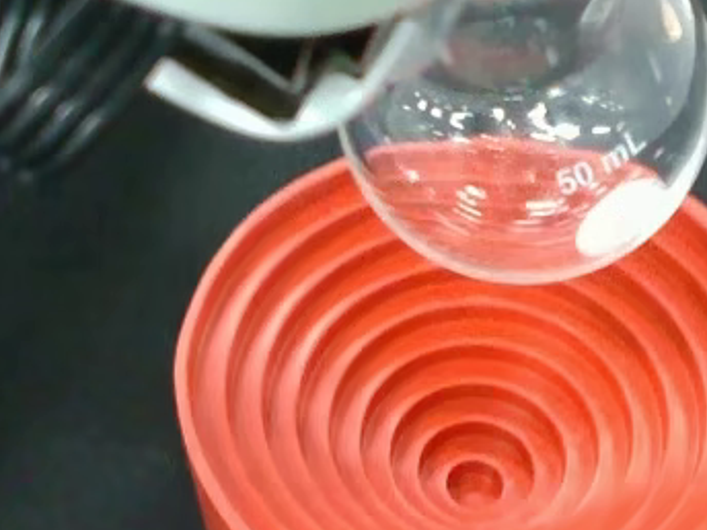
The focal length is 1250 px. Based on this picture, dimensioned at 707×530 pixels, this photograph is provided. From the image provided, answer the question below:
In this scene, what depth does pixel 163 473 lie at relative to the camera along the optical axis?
0.759 ft

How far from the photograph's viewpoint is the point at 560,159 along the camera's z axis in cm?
16.1

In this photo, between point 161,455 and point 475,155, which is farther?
point 161,455

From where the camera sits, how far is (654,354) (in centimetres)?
20.2

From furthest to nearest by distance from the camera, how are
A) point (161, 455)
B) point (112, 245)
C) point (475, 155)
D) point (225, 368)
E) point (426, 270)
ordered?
point (112, 245)
point (161, 455)
point (426, 270)
point (225, 368)
point (475, 155)

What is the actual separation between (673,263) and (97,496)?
0.11 m

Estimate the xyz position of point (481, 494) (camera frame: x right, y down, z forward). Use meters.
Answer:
(0.022, 0.039, 0.208)

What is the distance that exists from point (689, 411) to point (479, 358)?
0.04 meters

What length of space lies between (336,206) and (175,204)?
0.07 m

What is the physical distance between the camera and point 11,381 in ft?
0.81

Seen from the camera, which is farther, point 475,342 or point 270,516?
point 475,342

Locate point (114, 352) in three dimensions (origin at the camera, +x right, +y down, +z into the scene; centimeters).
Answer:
(-4.7, 1.7, 25.0)

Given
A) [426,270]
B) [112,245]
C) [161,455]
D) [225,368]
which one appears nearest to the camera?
[225,368]

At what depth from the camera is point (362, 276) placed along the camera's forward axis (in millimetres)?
210

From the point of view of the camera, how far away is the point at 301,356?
20.2cm

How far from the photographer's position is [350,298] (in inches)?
8.21

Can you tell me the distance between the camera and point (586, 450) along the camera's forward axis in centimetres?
20.5

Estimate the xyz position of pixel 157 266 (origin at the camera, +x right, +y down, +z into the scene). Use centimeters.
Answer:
(-4.1, 0.0, 26.4)

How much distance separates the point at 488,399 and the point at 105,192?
10.6cm

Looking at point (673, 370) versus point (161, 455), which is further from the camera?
point (161, 455)

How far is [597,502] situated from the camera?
0.19 metres

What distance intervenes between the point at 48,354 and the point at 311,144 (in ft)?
0.25
